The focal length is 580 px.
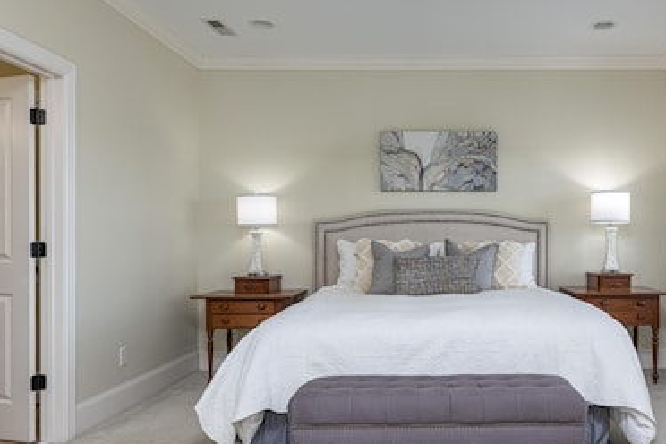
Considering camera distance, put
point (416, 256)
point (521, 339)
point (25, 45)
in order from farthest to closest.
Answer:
point (416, 256) → point (25, 45) → point (521, 339)

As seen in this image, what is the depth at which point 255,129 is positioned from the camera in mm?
5541

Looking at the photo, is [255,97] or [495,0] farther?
[255,97]

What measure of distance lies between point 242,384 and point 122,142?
2131mm

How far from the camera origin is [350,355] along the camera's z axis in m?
2.96

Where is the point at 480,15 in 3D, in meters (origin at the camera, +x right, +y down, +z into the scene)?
(1.09, -1.51, 4.18)

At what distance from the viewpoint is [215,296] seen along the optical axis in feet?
15.9

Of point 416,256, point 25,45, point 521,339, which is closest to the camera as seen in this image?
point 521,339

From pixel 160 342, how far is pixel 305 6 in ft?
9.16

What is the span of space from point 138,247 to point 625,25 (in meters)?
4.04

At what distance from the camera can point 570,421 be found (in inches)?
93.6

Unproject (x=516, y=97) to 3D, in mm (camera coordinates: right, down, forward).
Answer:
(1684, -1139, 5142)

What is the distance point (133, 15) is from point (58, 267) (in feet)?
6.28

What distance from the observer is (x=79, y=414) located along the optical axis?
3.78m

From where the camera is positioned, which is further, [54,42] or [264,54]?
[264,54]

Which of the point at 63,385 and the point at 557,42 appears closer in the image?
the point at 63,385

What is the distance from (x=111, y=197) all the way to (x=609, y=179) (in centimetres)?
407

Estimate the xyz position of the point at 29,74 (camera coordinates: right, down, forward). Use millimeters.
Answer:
(-1747, -860, 3799)

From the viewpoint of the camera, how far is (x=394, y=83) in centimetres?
533

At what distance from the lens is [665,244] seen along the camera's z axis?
4.87 metres

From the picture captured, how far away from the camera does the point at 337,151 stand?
5.40 m

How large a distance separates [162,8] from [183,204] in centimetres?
163

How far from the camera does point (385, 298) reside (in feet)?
13.0
